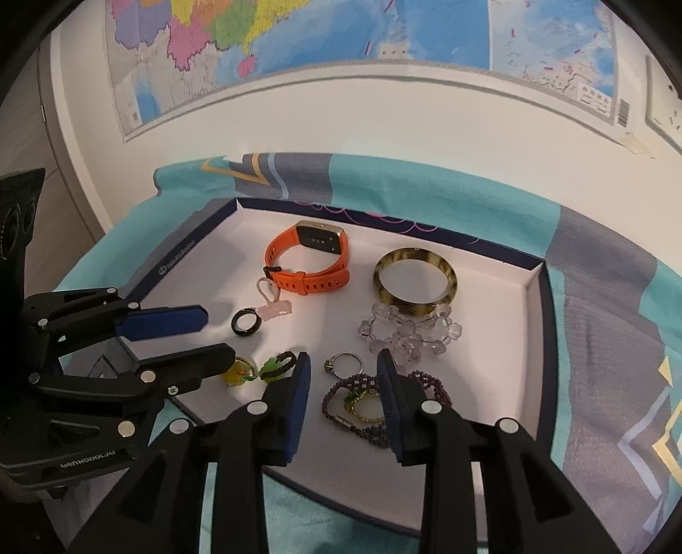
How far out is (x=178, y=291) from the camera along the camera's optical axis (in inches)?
7.90

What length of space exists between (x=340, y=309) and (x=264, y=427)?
11.3cm

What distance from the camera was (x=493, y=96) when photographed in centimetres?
15.5

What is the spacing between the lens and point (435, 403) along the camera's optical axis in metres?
0.08

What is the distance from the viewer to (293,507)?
9.8 cm

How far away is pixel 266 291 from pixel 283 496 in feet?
0.47

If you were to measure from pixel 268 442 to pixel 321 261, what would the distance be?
16.1 cm

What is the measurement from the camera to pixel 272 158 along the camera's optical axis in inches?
11.67

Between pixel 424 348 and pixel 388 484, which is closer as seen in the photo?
pixel 388 484

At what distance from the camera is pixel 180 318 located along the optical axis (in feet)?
0.43

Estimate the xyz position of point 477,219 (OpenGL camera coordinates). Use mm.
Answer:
(136, 76, -231)

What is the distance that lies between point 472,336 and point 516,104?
212 millimetres

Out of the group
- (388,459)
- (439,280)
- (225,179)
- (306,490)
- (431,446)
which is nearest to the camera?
(431,446)

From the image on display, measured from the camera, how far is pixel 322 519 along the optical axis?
9.3 cm

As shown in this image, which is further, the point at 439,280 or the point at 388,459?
the point at 439,280

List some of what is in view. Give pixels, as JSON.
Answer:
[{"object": "map", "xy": [341, 38]}, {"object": "purple bead bracelet", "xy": [371, 409]}, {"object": "clear bead bracelet", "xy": [408, 333]}, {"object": "silver ring", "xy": [348, 364]}]

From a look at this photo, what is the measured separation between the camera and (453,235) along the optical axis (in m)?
0.18

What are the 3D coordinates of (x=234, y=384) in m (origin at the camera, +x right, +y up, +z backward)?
(-0.065, -0.054, -0.141)
